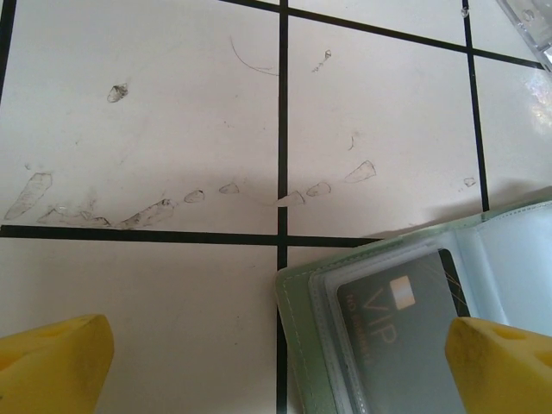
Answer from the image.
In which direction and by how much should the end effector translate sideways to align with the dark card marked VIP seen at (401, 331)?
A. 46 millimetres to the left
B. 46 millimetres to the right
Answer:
B
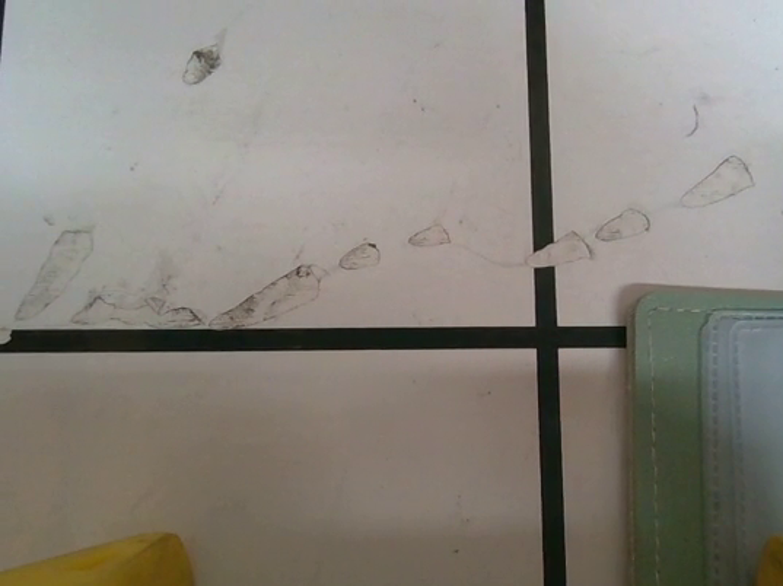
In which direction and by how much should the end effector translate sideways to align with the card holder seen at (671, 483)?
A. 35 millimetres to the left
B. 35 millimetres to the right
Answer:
B
